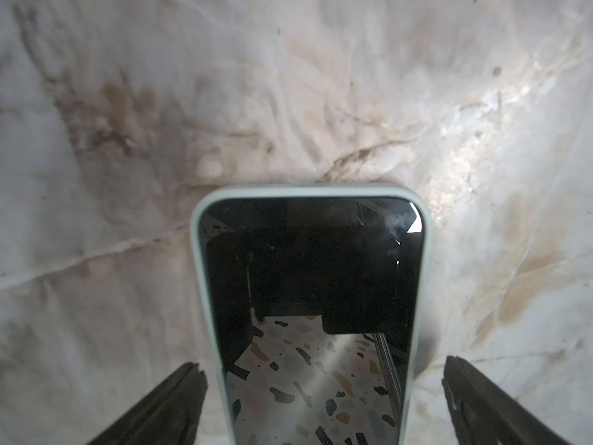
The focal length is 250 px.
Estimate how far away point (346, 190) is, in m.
0.076
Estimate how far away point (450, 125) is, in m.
0.074
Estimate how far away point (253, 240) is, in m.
0.080
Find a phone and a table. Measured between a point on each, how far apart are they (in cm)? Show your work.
Phone: pixel (311, 270), depth: about 8.4 cm
Table: pixel (126, 115), depth: about 7.3 cm
Difference in the image plane: about 6.9 cm
Depth difference = 8.4 - 7.3 = 1.1 cm
Distance = sqrt(difference in the image plane^2 + depth difference^2) = sqrt(6.9^2 + 1.1^2) = 7.0 cm
